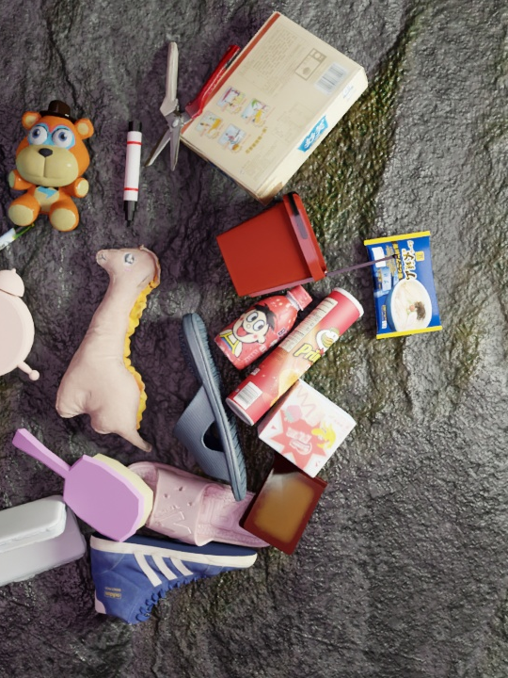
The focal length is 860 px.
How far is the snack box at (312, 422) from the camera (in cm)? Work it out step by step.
Opposite edges: (276, 404), (335, 450)
Actual size across the view: about 10.2 cm
Apparent size = sqrt((335 - 276)^2 + (450 - 404)^2) = 75 px
Depth = focal length * actual size / apparent size = 860 * 10.2 / 75 = 117.0 cm
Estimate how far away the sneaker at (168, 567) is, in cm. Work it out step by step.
Opposite edges: (90, 558), (256, 558)
Actual size across the view: about 23.2 cm
Apparent size = 256 - 90 = 166 px
Depth = focal length * actual size / apparent size = 860 * 23.2 / 166 = 120.2 cm
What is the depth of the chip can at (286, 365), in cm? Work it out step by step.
Opposite edges: (354, 296), (236, 414)
Actual size across the view: about 22.4 cm
Apparent size = sqrt((354 - 236)^2 + (414 - 296)^2) = 167 px
Depth = focal length * actual size / apparent size = 860 * 22.4 / 167 = 115.4 cm
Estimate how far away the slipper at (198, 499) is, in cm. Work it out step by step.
Opposite edges: (129, 467), (267, 546)
Actual size across the view: about 22.3 cm
Apparent size = sqrt((267 - 129)^2 + (546 - 467)^2) = 159 px
Depth = focal length * actual size / apparent size = 860 * 22.3 / 159 = 120.6 cm
